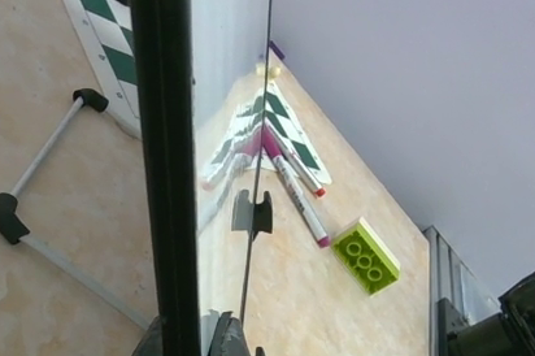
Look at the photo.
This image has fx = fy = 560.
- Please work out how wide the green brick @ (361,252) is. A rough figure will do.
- 41 mm
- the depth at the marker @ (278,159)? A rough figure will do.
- 552 mm
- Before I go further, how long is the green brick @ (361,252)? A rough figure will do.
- 67 mm
